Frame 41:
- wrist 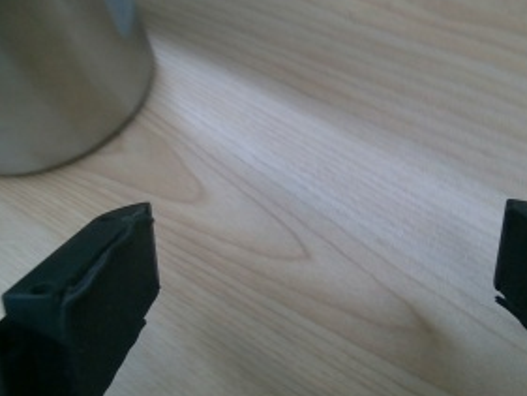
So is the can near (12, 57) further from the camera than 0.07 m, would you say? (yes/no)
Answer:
yes
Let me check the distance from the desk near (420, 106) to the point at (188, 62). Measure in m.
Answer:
approximately 0.091 m
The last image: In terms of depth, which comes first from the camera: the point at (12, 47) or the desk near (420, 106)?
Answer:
the point at (12, 47)
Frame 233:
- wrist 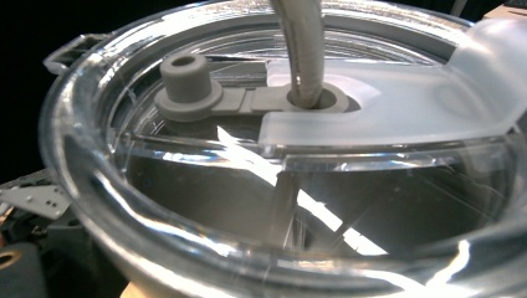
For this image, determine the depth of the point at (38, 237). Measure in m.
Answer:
approximately 0.352 m
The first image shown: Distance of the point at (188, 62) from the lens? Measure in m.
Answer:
approximately 0.161 m
